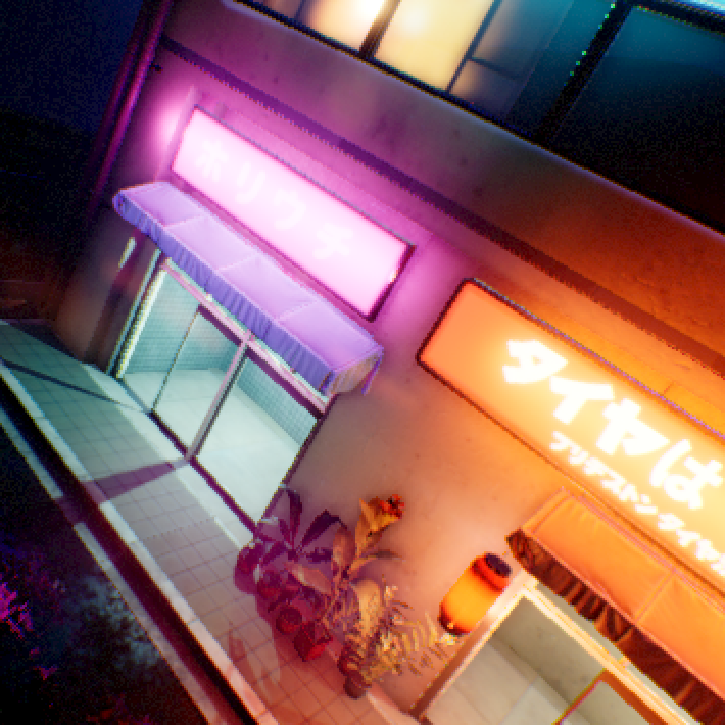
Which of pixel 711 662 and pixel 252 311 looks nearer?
pixel 711 662

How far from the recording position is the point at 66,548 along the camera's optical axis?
8.24 meters

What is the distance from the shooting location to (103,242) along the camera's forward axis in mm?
11298

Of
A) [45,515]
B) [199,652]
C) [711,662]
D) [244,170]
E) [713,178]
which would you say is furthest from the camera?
[244,170]

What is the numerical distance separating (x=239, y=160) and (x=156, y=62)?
8.62ft

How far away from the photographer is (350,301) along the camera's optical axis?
8.70 m

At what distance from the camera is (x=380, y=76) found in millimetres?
8261

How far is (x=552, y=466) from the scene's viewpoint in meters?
7.44

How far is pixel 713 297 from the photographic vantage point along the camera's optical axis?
654 centimetres

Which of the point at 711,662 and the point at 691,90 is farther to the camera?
the point at 691,90

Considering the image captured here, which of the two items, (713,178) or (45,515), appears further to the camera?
(45,515)

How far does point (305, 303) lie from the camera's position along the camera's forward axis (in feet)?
29.6

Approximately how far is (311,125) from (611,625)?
686 cm

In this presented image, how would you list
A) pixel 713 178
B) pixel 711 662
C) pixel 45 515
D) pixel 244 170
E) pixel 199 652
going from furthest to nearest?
pixel 244 170
pixel 45 515
pixel 199 652
pixel 713 178
pixel 711 662

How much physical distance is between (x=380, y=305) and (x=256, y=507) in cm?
435

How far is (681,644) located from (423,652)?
9.56 ft

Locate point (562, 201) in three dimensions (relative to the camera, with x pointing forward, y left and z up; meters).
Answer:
(7.20, -2.07, 1.72)

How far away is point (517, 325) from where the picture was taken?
7.60 meters

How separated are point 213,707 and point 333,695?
161 cm

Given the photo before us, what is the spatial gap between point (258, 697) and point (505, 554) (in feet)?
11.0

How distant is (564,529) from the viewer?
7219mm

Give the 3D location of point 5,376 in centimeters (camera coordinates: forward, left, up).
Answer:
(1019, 595, -23)

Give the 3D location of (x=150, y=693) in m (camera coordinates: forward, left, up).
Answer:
(7.21, 2.42, -3.72)
